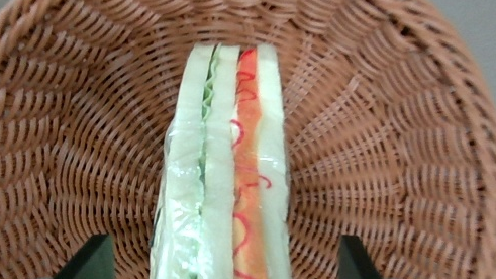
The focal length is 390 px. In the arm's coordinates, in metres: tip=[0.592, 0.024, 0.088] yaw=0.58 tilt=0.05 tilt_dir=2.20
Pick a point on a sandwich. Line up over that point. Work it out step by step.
Sandwich: at (225, 202)
Where the gripper would land: (229, 241)
Gap right in the picture ≈ -0.001 m
Gap up in the picture ≈ 0.021 m
Picture right, in the arm's axes = (cos(yaw), sin(yaw)) = (cos(0.58), sin(0.58)) = (0.836, 0.548)
Picture up, in the arm's axes = (-sin(yaw), cos(yaw)) = (-0.548, 0.836)
Move = gap right * picture right + gap up * picture up = -0.001 * (0.836, 0.548) + 0.021 * (-0.548, 0.836) = (-0.012, 0.017) m
Goal = tip + move = (0.592, 0.024) + (-0.012, 0.017) = (0.580, 0.041) m
Distance to move = sqrt((-0.012)^2 + 0.017^2) = 0.021 m
Already lined up (within 0.02 m)? 0.021 >= 0.02, so no
